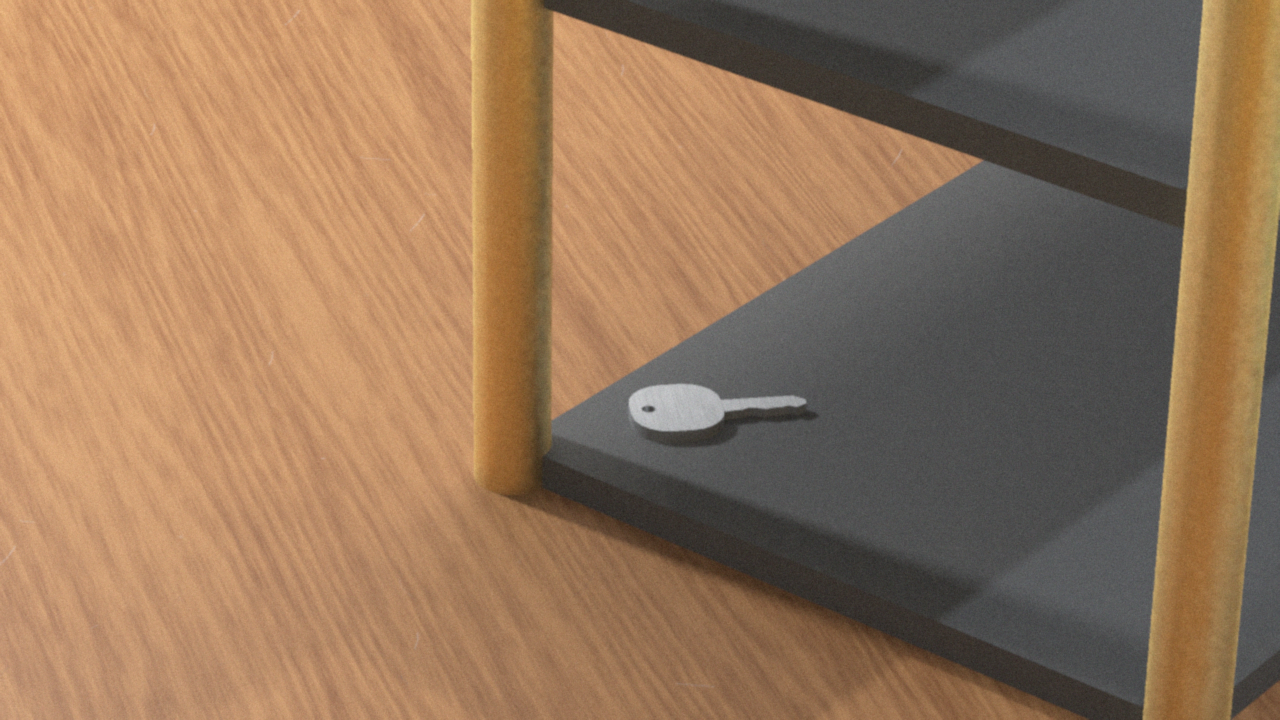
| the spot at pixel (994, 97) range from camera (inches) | 41.9 |
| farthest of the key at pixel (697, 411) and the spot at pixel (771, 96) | spot at pixel (771, 96) |
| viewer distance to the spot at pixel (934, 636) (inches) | 44.4 |
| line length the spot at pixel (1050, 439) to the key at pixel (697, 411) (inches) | 3.9 |
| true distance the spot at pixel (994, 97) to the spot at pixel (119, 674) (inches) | 10.7 |
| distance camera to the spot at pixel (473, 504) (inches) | 47.0 |
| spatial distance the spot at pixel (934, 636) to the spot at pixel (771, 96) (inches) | 13.4 |
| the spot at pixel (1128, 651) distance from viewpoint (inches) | 43.9 |
